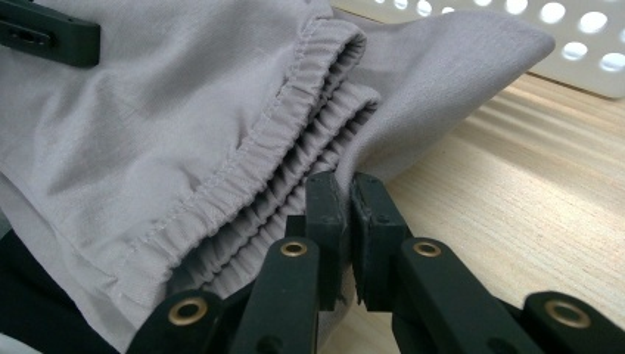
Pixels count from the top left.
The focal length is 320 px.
Q1. Estimate the camera's range to the spot at x=608, y=216. Answer in a sentence.
A1. It's 5.1 inches away.

Q2. Does the gap between the lens and the elastic waistband at x=295, y=148 exceed 6.3 inches? Reply YES or NO.
A2. NO.

Q3. What is the depth value of the spot at x=183, y=99? Answer in a sentence.
A3. Its depth is about 7.0 inches.

Q4. Estimate the camera's range to the spot at x=58, y=162. Tell me briefly.
A4. About 6.5 inches.

Q5. Which object, the spot at x=33, y=322 or the spot at x=342, y=140, has more distance to the camera? Tell me briefly.
A5. the spot at x=33, y=322

Q6. Depth reading at the spot at x=487, y=311? Answer in a sentence.
A6. It's 2.0 inches away.

Q7. Distance of the spot at x=544, y=167 from camera < 12 inches? Reply YES or NO.
A7. YES.

Q8. Compute the norm of the vector from the elastic waistband at x=295, y=148 to the spot at x=487, y=311. Tell me briefly.
A8. approx 3.3 inches

